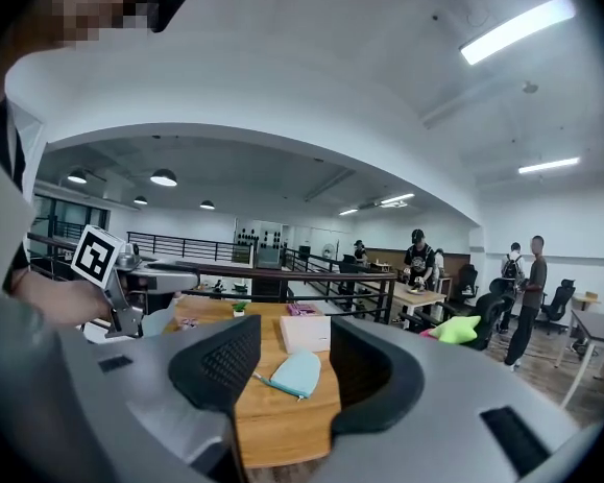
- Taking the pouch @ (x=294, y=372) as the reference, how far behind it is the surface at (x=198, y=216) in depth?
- 5.12 m
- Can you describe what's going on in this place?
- This is a bright indoor workspace with white walls, dark railings and several tables and office chairs, seen past a gripper's dark jaws. A few people are standing around on the right, some of them by a table. In front of the gripper is a wooden table with a few small items on it.
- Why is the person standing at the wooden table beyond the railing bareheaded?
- That person isn't bareheaded; they are wearing a dark cap.
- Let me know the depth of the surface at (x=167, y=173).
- 2.13 m
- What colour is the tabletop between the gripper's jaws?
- The tabletop is a warm, orangey brown wood colour.
